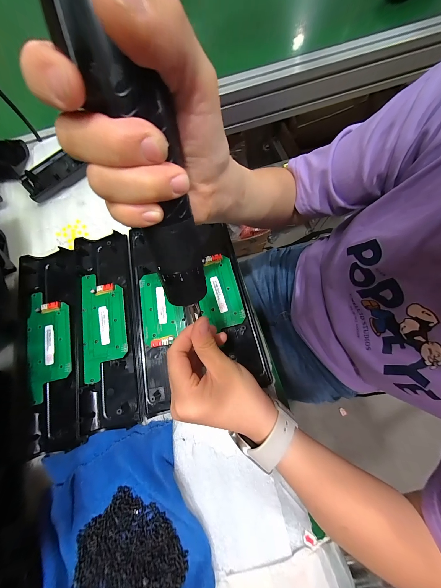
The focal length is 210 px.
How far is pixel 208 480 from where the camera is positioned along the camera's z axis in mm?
235

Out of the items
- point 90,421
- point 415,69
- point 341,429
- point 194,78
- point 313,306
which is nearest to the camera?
point 194,78

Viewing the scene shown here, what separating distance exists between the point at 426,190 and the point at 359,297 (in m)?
0.128

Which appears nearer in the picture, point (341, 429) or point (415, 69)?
point (415, 69)

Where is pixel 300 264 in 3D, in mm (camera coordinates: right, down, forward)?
(167, -61, 448)

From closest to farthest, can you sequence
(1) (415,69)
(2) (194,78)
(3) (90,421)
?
(2) (194,78) < (3) (90,421) < (1) (415,69)

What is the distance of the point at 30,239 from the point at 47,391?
0.732 feet

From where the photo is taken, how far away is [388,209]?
0.717 ft

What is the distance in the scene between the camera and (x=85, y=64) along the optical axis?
0.083 metres

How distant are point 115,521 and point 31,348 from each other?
0.706 ft

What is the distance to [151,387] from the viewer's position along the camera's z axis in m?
0.257

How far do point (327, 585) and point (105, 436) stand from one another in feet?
0.870

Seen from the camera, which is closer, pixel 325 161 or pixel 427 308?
pixel 427 308

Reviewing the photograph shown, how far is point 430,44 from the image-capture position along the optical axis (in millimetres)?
405

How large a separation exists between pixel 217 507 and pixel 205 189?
309 mm

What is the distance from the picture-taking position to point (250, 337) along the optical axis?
0.269 m

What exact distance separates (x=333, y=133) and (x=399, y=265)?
1.162 m

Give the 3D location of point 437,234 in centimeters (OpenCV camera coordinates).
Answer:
(18.7, -5.1, 18.4)

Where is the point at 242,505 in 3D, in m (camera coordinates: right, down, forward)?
(0.023, 0.224, 0.226)

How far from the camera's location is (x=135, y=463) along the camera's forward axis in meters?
0.232

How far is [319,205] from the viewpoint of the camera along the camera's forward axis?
0.281 m

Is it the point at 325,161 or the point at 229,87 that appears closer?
the point at 325,161

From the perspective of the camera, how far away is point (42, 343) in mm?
268
